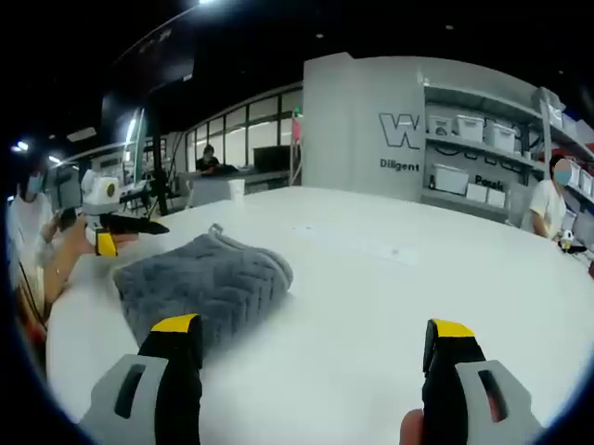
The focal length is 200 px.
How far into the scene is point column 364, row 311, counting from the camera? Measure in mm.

Somewhere near 207 mm.

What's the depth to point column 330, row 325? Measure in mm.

188 mm.

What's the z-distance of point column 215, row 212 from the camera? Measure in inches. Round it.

Roughly 24 in from the viewpoint.

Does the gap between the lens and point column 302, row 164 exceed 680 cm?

No.

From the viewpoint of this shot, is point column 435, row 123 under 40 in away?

No.

